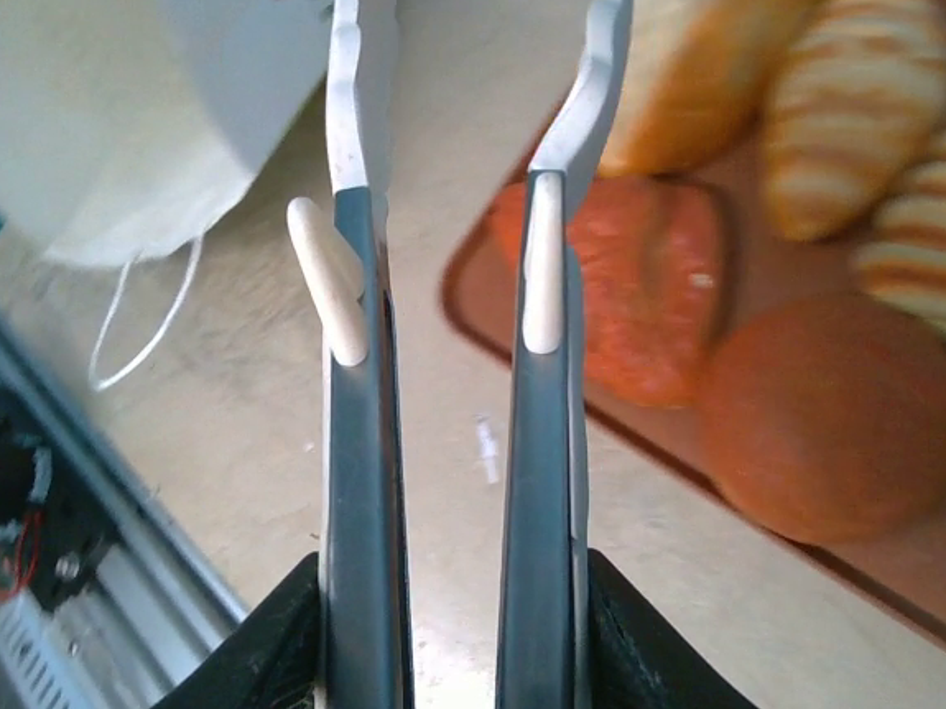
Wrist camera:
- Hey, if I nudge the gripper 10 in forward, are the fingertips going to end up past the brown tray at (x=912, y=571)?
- Yes
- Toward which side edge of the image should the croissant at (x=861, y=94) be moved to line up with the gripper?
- Left
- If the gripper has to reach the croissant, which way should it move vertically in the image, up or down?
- Up
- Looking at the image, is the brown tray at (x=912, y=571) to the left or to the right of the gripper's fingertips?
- Right
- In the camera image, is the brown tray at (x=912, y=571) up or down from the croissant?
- Down
